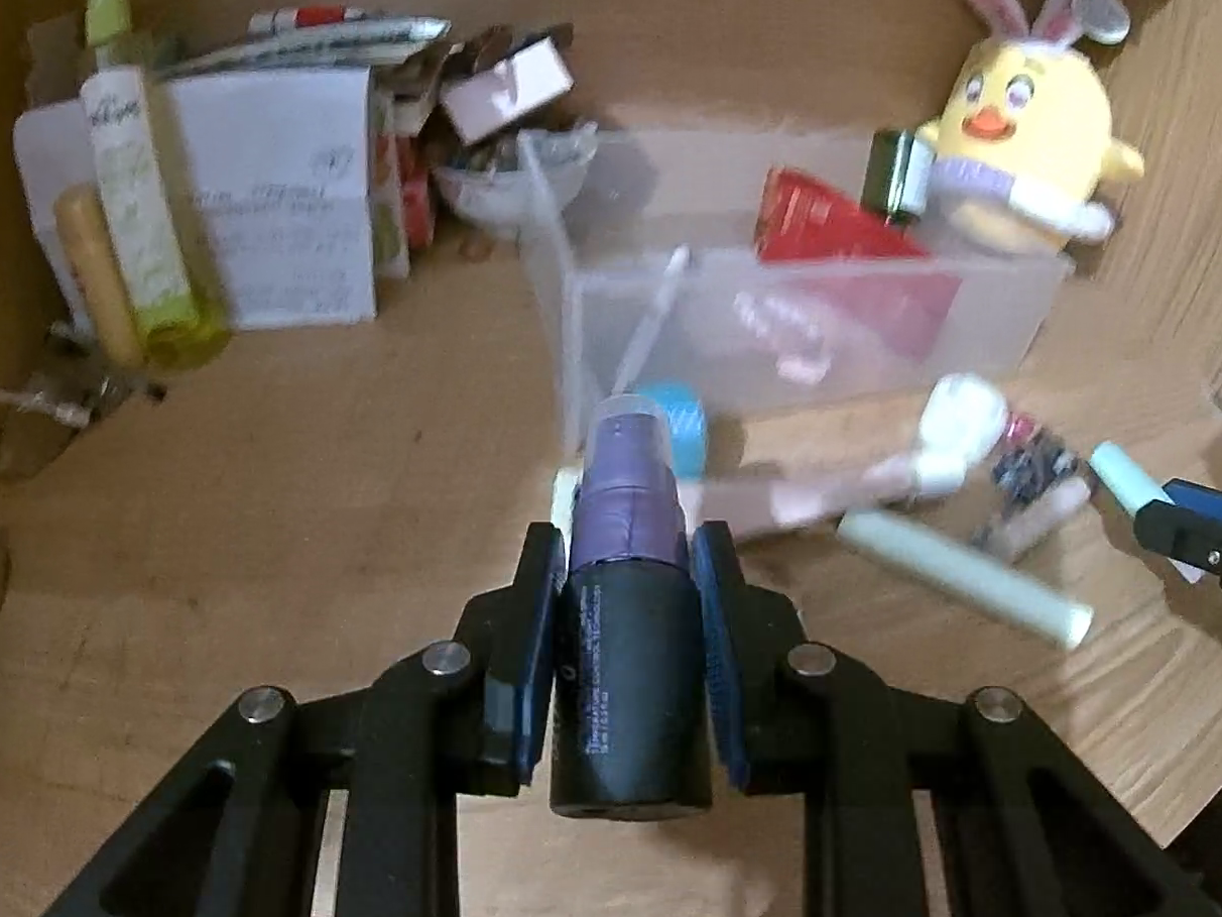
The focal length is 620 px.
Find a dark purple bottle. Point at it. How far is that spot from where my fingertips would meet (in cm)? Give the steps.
Where the fingertips would meet: pixel (630, 550), depth ≈ 13.1 cm
Dark purple bottle: pixel (628, 714), depth ≈ 8.3 cm
Ahead = object depth − fingertip depth = 8.3 − 13.1 = -4.8 cm
Right of the fingertips ≈ 0.0 cm
Down from the fingertips ≈ 1.4 cm
Straight-line distance = √(ahead² + right² + down²) = √((-4.8)² + 0.0² + 1.4²) = 5.0 cm
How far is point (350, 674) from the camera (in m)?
0.163
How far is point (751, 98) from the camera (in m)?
0.433
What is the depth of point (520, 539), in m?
0.211
